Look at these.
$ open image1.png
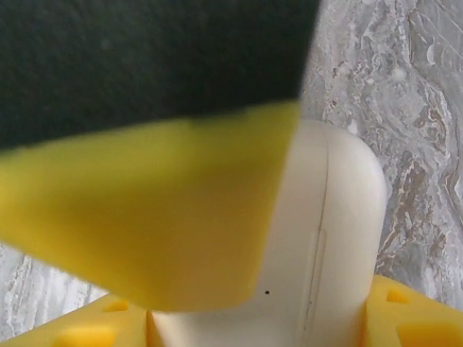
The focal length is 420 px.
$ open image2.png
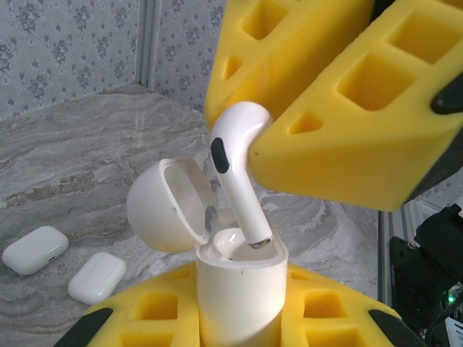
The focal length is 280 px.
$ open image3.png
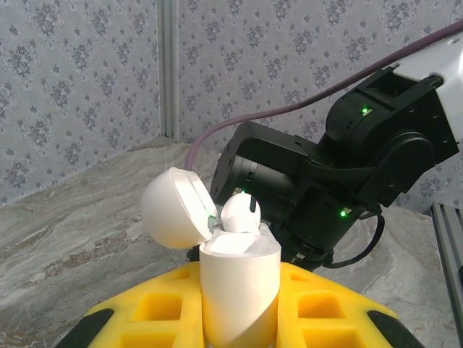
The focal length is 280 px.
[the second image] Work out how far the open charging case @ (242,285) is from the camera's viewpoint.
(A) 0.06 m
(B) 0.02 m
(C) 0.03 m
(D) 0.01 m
A

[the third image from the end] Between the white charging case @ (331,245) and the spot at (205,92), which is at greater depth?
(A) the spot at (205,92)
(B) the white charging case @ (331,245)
B

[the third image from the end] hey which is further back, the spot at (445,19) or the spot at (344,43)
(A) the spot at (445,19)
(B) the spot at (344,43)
A

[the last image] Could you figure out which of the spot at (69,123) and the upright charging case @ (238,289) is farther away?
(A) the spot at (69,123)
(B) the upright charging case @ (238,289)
A

